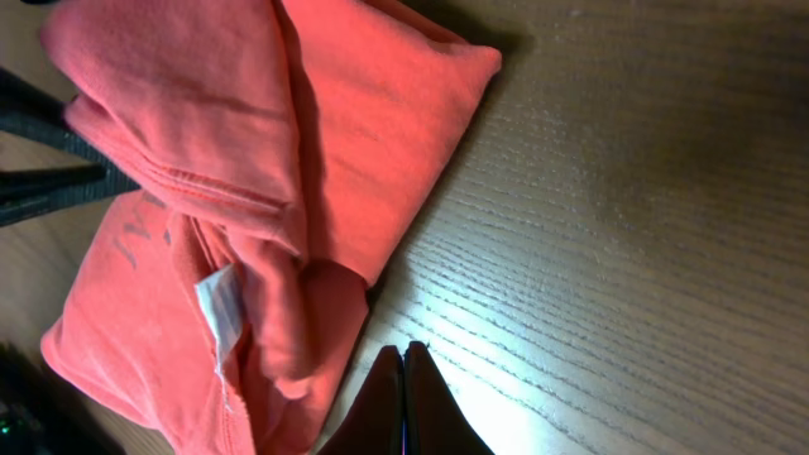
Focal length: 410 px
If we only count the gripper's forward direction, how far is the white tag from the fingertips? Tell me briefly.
The white tag: 69 mm.
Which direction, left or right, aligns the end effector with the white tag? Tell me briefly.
Going by the photo, left.
